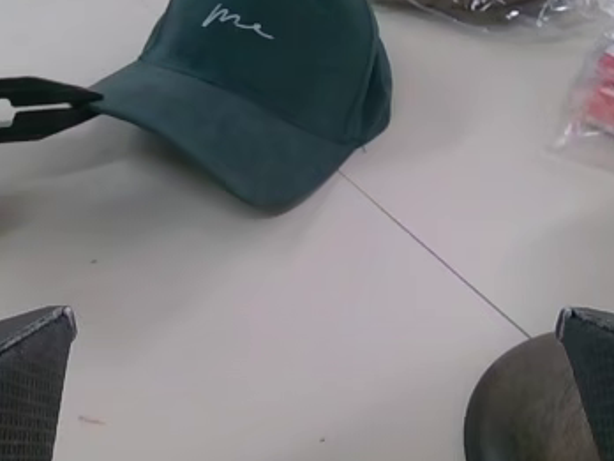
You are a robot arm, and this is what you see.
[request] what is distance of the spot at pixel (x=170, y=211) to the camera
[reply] Around 0.427 m.
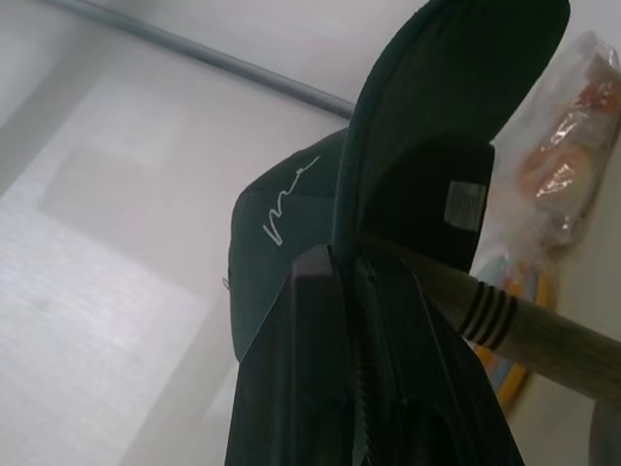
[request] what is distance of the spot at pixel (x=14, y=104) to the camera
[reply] Around 0.805 m.
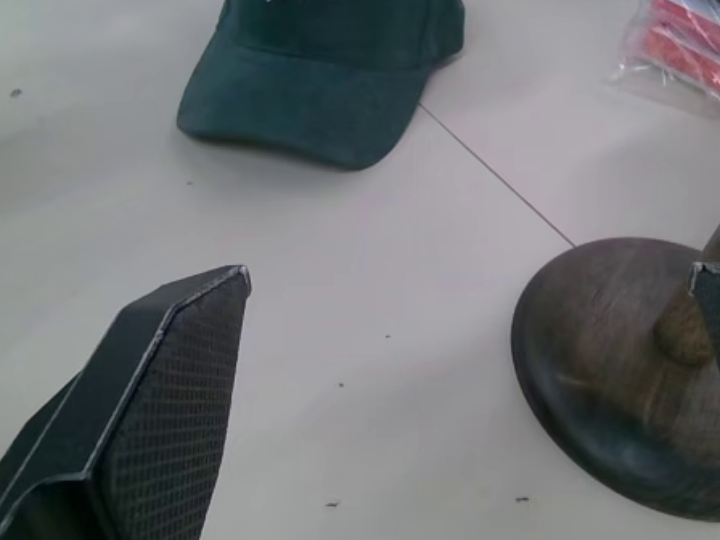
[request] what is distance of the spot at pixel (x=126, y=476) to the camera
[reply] Around 0.063 m.
